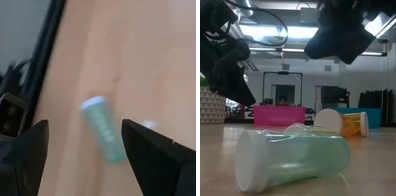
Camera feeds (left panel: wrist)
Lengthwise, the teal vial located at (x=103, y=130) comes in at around 73 mm.
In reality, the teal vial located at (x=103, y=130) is 23 mm wide.
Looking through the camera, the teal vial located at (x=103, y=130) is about 183 mm away.
